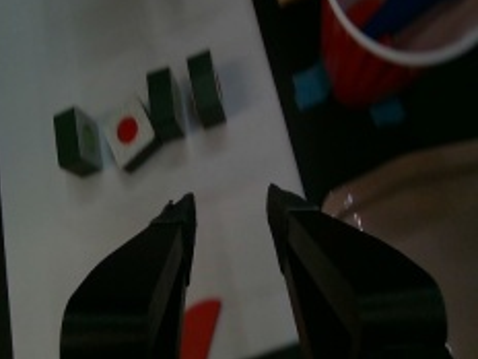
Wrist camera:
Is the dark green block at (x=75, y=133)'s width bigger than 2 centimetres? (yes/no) yes
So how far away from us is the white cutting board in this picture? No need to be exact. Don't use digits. thirty-four centimetres
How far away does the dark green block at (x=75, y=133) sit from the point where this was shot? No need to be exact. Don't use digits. twenty-eight centimetres
